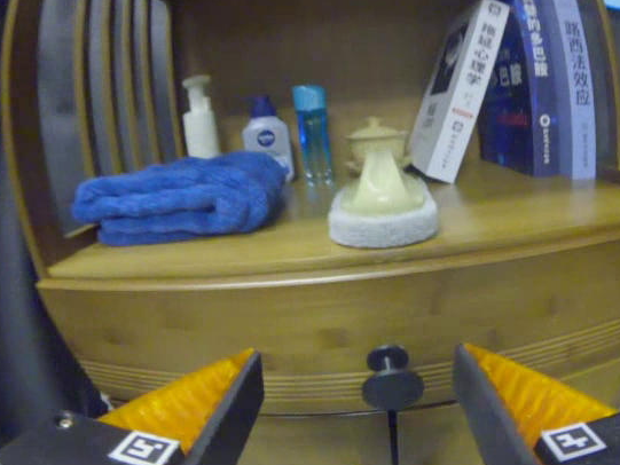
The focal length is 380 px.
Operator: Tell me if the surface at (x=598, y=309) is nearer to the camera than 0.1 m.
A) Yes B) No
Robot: B) No
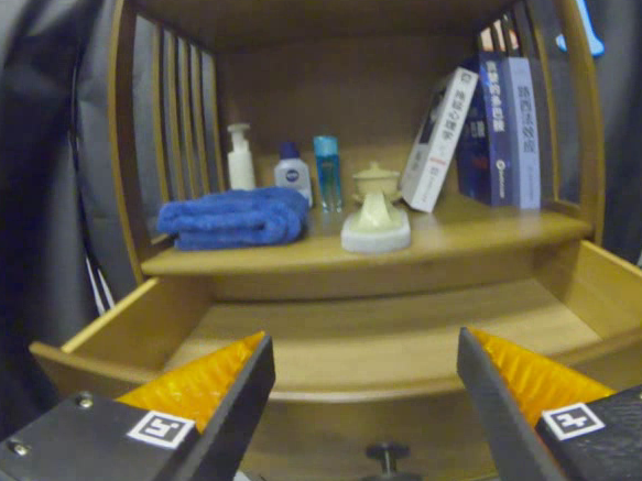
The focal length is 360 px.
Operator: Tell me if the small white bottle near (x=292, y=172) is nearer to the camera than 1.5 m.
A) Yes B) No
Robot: A) Yes
